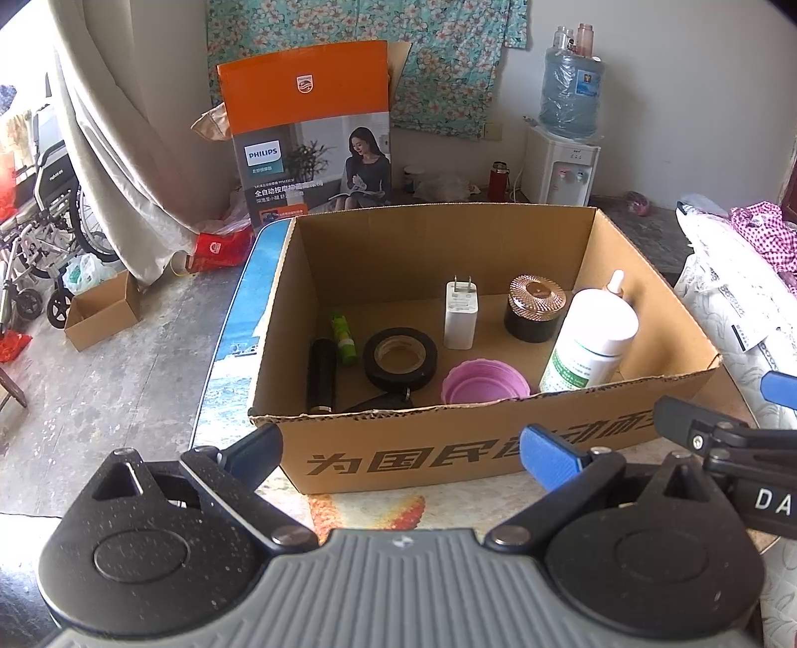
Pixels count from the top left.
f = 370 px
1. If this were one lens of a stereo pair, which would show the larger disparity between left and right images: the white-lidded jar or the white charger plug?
the white-lidded jar
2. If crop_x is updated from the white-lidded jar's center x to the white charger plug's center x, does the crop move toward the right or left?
left
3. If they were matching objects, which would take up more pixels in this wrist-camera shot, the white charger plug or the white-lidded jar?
the white-lidded jar
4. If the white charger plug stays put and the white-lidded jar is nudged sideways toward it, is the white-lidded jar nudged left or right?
left
